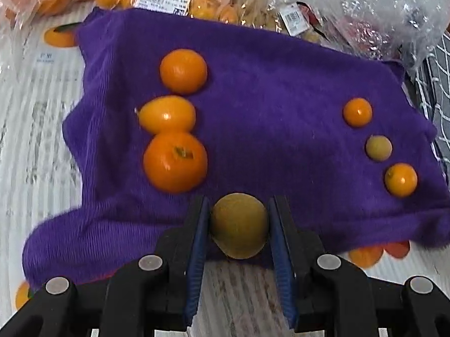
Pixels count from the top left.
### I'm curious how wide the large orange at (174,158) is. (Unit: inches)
1.7 in

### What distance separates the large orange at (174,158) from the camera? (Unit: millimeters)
188 mm

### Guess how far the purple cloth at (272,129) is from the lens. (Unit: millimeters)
276 mm

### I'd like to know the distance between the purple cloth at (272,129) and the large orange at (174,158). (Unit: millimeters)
114 mm

